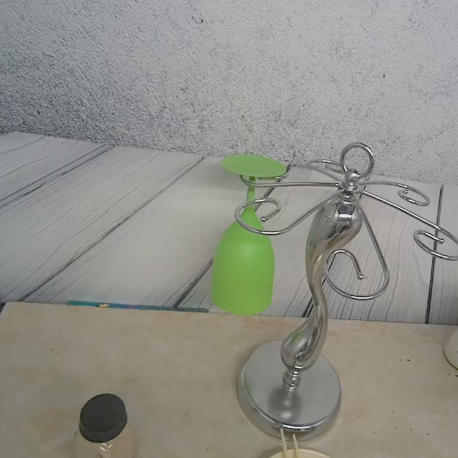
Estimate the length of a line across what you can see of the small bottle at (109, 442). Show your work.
Physical size ~ 5.6 cm
Opposite edges: (75, 445), (134, 440)
Apparent size = sqrt((134 - 75)**2 + (445 - 440)**2) = 59 px
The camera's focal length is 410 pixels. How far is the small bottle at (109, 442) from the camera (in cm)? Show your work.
Distance from the camera = focal length * physical size / apparent size = 410 * 5.6 / 59 = 38.9 cm
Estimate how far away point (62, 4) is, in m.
0.46
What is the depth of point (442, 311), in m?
0.75
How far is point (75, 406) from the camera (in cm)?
51.0
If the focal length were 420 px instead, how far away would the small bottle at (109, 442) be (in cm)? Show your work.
Distance from the camera = focal length * physical size / apparent size = 420 * 5.6 / 59 = 39.9 cm
